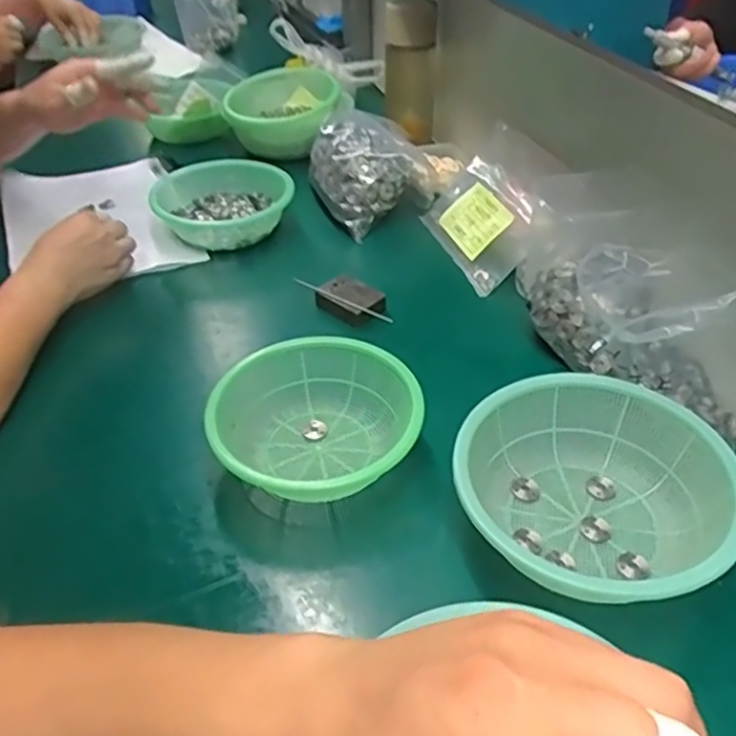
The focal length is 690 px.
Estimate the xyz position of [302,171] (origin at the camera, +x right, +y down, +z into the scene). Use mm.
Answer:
(-97, -291, 1020)

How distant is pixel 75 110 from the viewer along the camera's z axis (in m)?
0.752

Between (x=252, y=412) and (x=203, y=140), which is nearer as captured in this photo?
(x=252, y=412)

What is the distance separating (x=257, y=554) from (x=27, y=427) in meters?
0.280

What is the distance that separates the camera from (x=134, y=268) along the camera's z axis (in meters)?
0.748

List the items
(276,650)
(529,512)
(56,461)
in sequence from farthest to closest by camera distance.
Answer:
(56,461) → (529,512) → (276,650)

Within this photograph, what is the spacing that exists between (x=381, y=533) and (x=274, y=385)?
0.512 feet

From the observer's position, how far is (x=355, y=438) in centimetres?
57.9

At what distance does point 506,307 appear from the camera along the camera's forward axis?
0.725 meters

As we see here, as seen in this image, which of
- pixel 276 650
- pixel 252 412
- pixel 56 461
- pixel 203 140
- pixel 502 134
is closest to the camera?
pixel 276 650

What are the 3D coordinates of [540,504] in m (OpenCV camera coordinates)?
(0.131, 0.103, 0.523)

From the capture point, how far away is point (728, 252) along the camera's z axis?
0.514 meters

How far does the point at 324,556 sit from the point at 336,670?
1.053ft

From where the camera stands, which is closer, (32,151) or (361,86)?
(32,151)

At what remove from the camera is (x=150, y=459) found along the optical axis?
683 millimetres

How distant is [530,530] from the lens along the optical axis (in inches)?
19.64

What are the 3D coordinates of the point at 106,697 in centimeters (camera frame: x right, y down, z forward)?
(-10.8, 13.6, 28.5)

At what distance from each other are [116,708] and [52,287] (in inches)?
20.03

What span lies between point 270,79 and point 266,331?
533 mm

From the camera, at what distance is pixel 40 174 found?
93.1 centimetres

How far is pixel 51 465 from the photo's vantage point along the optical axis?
2.191 feet

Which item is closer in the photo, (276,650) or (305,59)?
(276,650)
